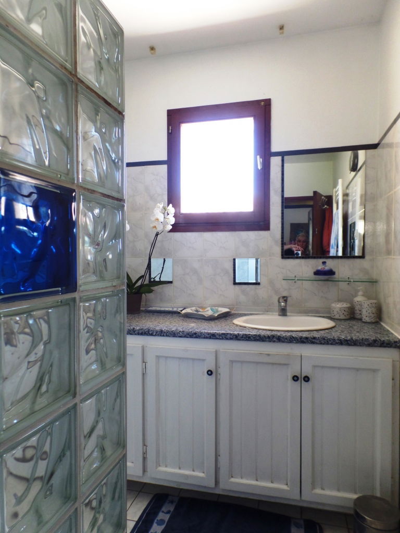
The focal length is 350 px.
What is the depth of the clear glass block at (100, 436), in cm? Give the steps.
Edges: (123, 374), (83, 484)
Physical size ≈ 25.5 cm
Apparent size = √((123 - 83)² + (484 - 374)²) = 117 px
Distance from the camera = focal length · physical size / apparent size = 350 · 25.5 / 117 = 76.3 cm
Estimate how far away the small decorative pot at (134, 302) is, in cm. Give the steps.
Edges: (134, 293), (134, 313)
Physical size ≈ 12.7 cm
Apparent size = 313 - 293 = 20 px
Distance from the camera = focal length · physical size / apparent size = 350 · 12.7 / 20 = 222.2 cm
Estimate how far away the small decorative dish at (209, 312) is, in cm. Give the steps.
Edges: (180, 313), (231, 313)
Physical size ≈ 29.8 cm
Apparent size = 231 - 180 = 51 px
Distance from the camera = focal length · physical size / apparent size = 350 · 29.8 / 51 = 204.5 cm
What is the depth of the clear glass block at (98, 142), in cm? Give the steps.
Edges: (79, 86), (122, 197)
Physical size ≈ 25.7 cm
Apparent size = √((122 - 79)² + (197 - 86)²) = 119 px
Distance from the camera = focal length · physical size / apparent size = 350 · 25.7 / 119 = 75.6 cm
